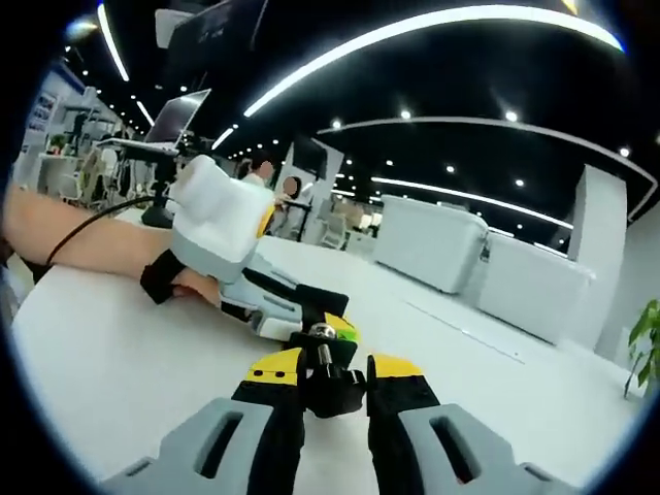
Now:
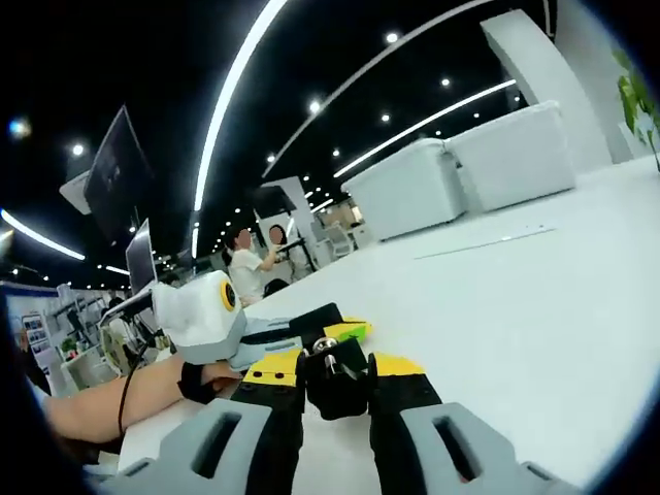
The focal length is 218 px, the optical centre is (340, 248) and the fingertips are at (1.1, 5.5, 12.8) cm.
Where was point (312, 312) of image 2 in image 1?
[326, 292]
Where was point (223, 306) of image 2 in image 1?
[256, 230]
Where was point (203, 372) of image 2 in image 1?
[181, 274]
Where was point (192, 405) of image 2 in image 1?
[138, 292]
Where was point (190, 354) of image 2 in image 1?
[184, 249]
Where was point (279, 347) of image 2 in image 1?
[279, 304]
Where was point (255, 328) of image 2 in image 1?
[258, 265]
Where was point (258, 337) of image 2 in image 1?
[258, 278]
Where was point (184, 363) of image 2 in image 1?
[166, 250]
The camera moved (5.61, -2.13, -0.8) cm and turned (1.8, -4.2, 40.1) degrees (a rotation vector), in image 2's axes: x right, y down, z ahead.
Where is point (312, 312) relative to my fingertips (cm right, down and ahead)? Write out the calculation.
In image 1: (326, 292)
Lens distortion: small
Without the rotation = (326, 292) rotated by (-1.8, 4.2, -40.1) degrees = (375, 292)
Disparity in x = 375 - 312 = 63 px
Pixels from centre = 375 - 340 = 35 px
Depth = (focal length · move right - pixels from centre · move ahead) / disparity = (218 · 5.61 - 35 · (-0.8)) / 63 = (1222.98 - (-28)) / 63 = 1250.98 / 63 = 19.9 cm
Right of the camera ≈ -2.6 cm
Down from the camera ≈ 6.1 cm
Offset = (right, down, depth) - fingertips = (-2.6, 6.1, 19.9) - (1.1, 5.5, 12.8) = (-3.7, 0.6, 7.1) cm
Would the fingertips close on that exact spot? no
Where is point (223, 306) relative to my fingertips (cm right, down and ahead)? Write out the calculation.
In image 1: (256, 230)
Lens distortion: too large to triangulate
Estimated depth ≈ 15.8 cm
Right of the camera ≈ -9.7 cm
Down from the camera ≈ 4.9 cm
Offset = (right, down, depth) - fingertips = (-9.7, 4.9, 15.8) - (1.1, 5.5, 12.8) = (-10.8, -0.6, 3.0) cm
Would the fingertips close on that exact spot? no
